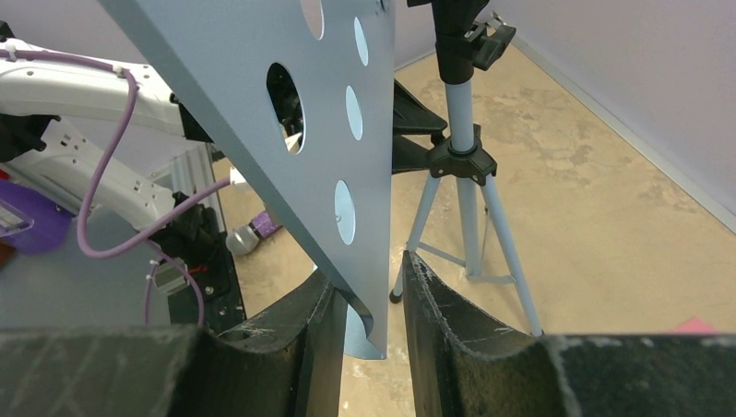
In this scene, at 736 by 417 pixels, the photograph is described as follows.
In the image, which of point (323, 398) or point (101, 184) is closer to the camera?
point (323, 398)

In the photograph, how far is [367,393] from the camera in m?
0.563

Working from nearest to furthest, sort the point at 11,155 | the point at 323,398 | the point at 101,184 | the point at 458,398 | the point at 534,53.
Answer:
the point at 458,398 → the point at 323,398 → the point at 11,155 → the point at 101,184 → the point at 534,53

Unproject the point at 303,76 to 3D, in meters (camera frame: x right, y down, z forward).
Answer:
(-0.016, -0.034, 0.103)

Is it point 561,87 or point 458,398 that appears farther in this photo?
point 561,87

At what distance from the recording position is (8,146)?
0.436m

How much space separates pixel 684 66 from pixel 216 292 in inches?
31.60

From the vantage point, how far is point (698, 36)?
1.667 feet

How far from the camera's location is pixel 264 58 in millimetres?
81

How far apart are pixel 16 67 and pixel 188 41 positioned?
1.526 ft

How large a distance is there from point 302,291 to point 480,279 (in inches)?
20.54

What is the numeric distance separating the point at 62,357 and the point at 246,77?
5.4 cm

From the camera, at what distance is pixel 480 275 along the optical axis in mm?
573

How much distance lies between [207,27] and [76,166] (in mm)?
550

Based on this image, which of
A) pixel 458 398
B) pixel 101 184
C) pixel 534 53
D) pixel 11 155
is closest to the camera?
pixel 458 398

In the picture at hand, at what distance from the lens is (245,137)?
69 millimetres

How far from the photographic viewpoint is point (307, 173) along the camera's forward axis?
95mm

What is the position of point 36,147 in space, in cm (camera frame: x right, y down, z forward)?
(-37.4, -6.9, 45.7)

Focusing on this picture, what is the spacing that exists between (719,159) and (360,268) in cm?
67.0

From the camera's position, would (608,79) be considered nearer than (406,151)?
No

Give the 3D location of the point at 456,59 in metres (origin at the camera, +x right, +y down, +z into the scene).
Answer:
(0.061, -0.103, 0.275)

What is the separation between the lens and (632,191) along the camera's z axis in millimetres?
614

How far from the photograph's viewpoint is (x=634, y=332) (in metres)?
0.514
